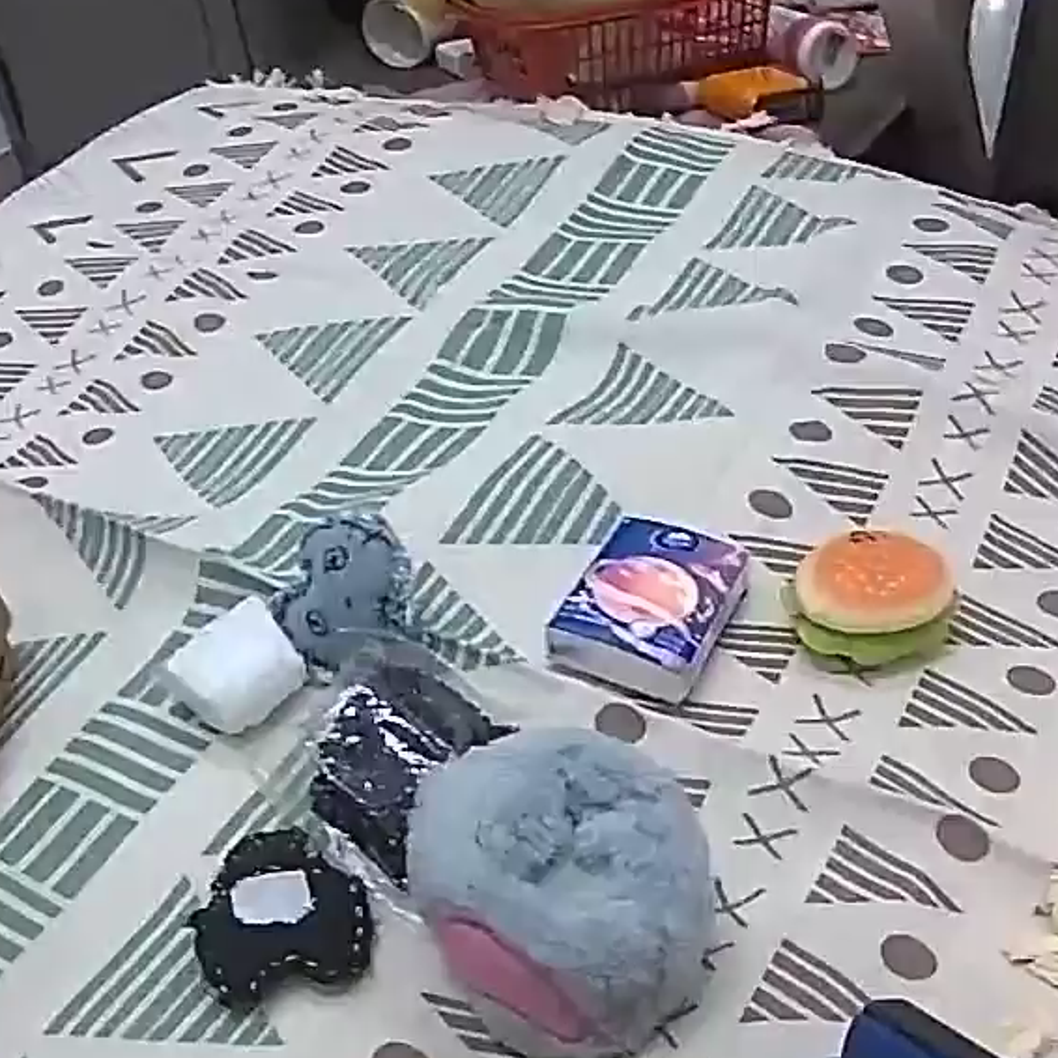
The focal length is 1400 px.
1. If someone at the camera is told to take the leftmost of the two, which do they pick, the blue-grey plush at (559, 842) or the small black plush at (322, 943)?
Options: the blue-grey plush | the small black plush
the small black plush
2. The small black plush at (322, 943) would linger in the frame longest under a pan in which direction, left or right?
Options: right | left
left
